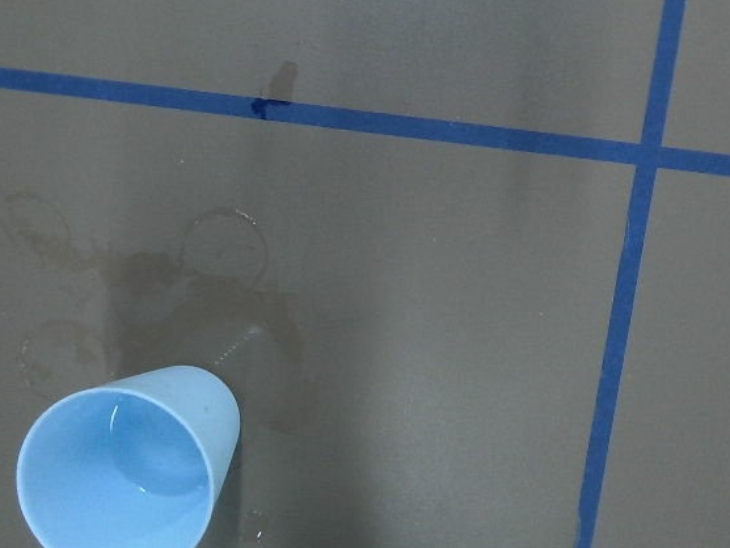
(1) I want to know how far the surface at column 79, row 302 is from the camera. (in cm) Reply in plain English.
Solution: The distance from the camera to the surface at column 79, row 302 comes out to 30.6 cm.
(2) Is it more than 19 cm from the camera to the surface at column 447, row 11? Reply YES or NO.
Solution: YES
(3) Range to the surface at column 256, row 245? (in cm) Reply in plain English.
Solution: From the look of it, the surface at column 256, row 245 is 30.0 cm from the camera.
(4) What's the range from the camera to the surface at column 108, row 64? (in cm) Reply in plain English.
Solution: The range from the camera to the surface at column 108, row 64 is 29.5 cm.
